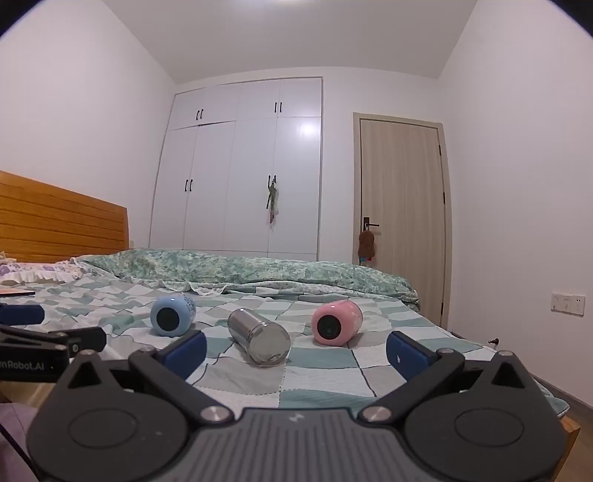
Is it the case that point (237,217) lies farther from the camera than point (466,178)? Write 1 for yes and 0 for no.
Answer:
1
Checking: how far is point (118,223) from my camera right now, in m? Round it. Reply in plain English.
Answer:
The camera is 2.0 meters from point (118,223).
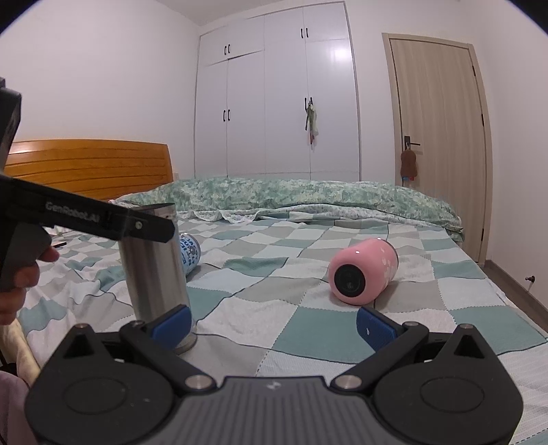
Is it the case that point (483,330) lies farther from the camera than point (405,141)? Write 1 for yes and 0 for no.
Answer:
0
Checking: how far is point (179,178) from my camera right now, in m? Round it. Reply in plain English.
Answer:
The camera is 2.4 meters from point (179,178).
